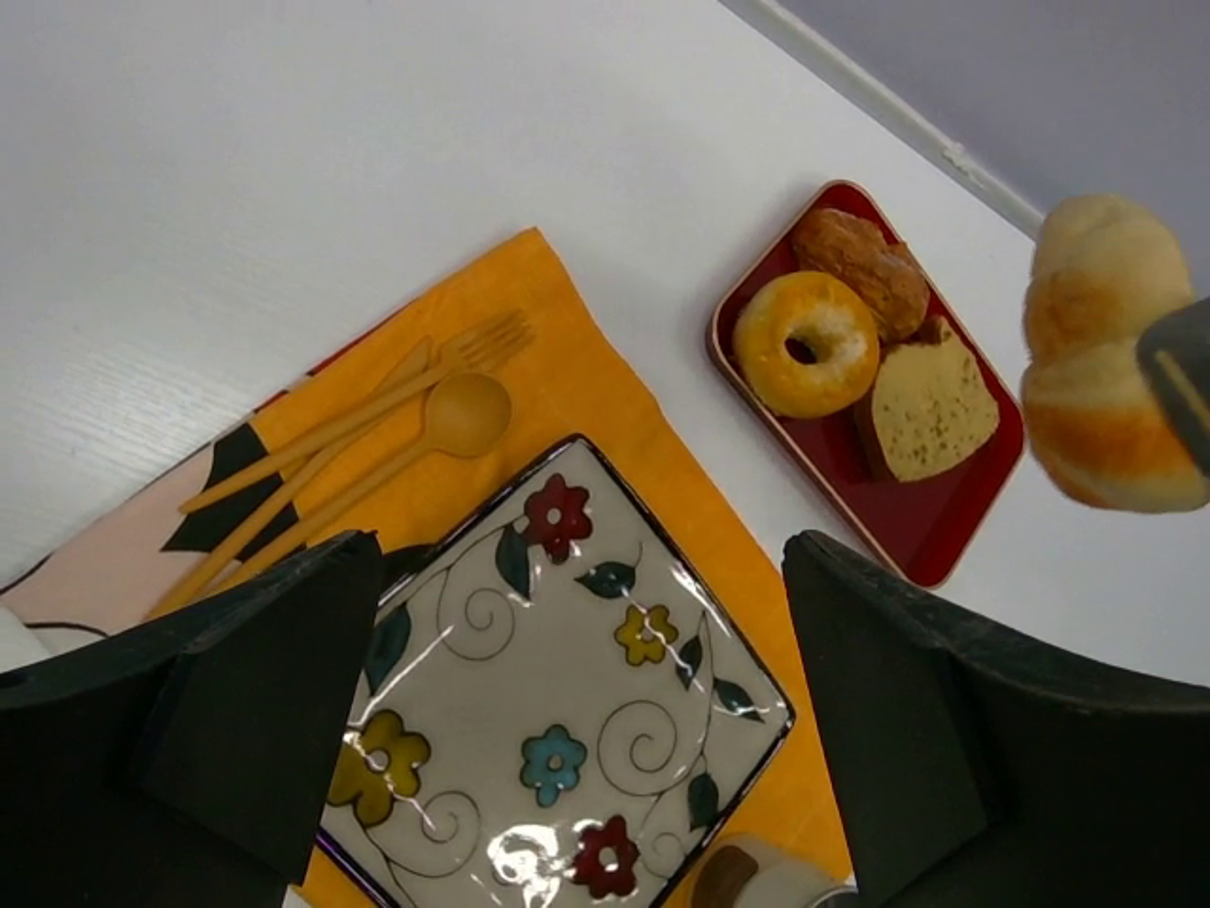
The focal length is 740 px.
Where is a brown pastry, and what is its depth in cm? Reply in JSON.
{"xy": [863, 269], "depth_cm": 45.5}
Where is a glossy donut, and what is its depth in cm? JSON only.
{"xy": [808, 343], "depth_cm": 43.9}
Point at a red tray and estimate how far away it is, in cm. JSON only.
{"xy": [946, 540], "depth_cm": 49.2}
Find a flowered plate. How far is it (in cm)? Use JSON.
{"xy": [549, 653], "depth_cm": 37.0}
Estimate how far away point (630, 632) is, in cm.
38.8
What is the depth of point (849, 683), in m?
0.116
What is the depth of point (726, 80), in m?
0.460
